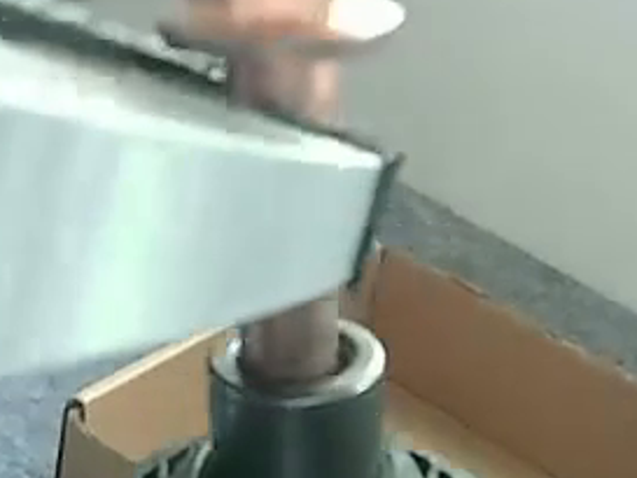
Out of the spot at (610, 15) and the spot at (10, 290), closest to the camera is the spot at (10, 290).
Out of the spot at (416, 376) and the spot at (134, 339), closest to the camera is the spot at (134, 339).
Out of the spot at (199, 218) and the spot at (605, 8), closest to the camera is the spot at (199, 218).
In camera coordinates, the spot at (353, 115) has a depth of 584 mm.
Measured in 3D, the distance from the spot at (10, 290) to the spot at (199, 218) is 16 mm.
